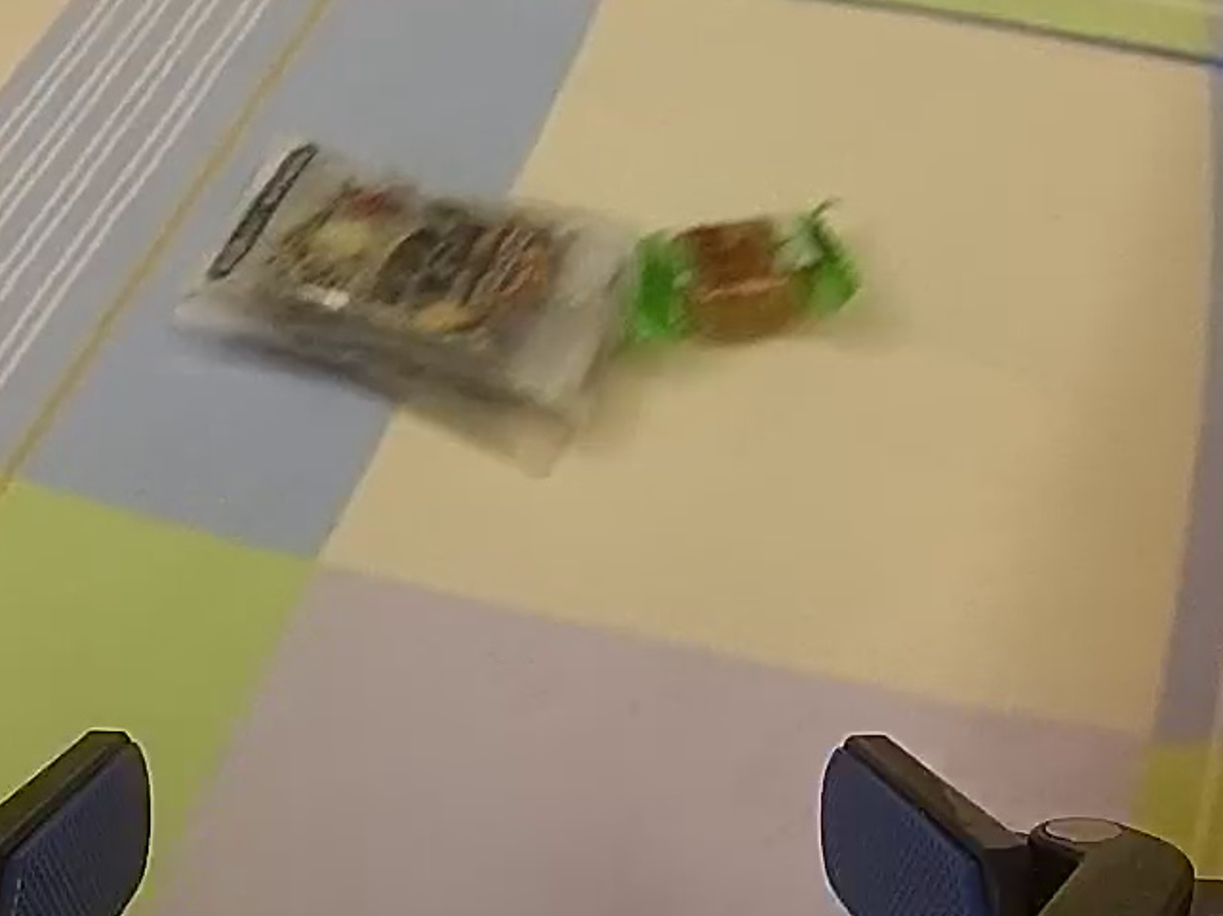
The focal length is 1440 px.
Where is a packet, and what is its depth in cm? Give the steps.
Position in the image: (378, 275)
Edge pixels: (383, 377), (431, 191)
Size in the image = √((431 - 383)² + (377 - 191)²) = 192 px
True size ≈ 3.8 cm
Depth = focal length · true size / size in the image = 1440 · 3.8 / 192 = 28.5 cm
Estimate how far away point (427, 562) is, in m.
0.25
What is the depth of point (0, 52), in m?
0.36
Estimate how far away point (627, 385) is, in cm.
26.7
